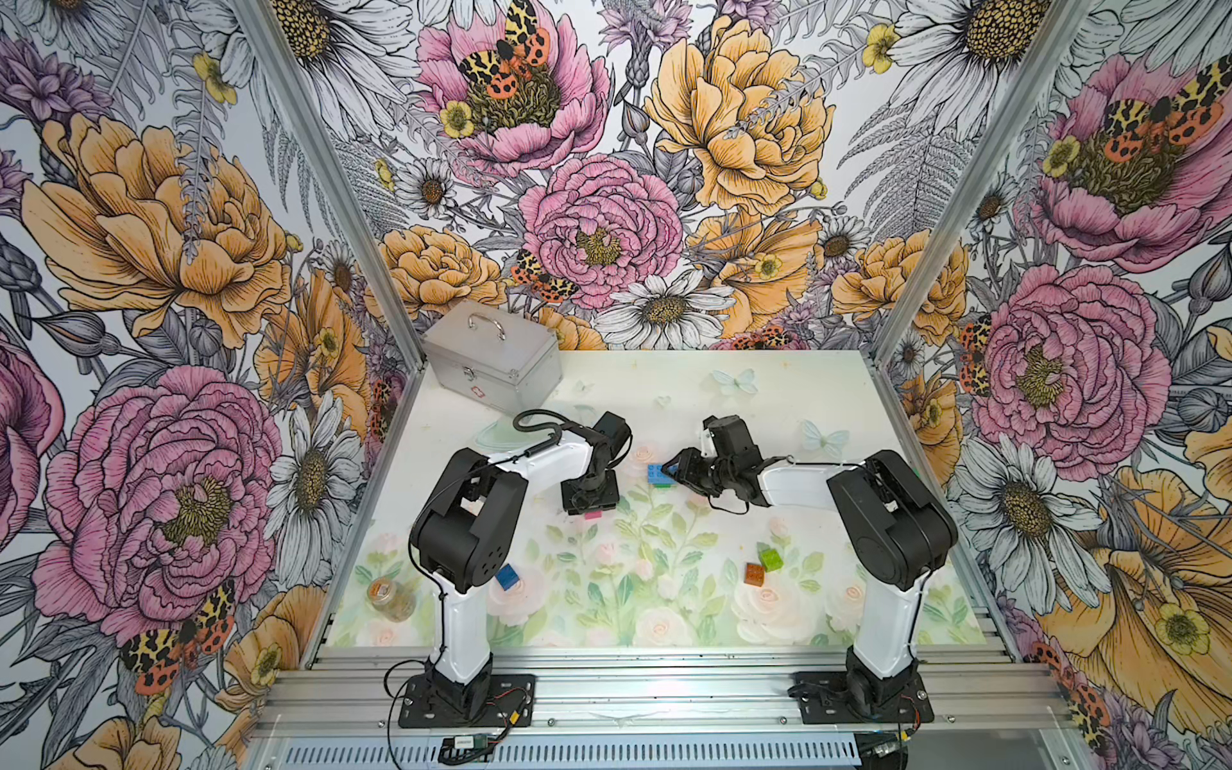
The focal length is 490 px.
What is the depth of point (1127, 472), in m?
0.66
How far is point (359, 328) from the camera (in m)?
1.02
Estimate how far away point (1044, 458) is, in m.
0.79
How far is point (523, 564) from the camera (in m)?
0.90
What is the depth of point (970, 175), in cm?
91.0
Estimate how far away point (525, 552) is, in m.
0.91
